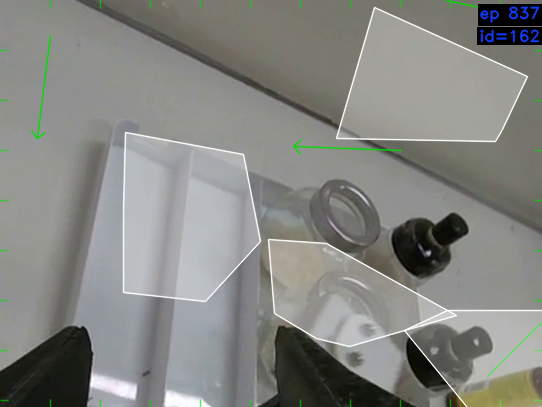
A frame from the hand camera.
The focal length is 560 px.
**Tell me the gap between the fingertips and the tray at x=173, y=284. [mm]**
Roughly 339 mm.

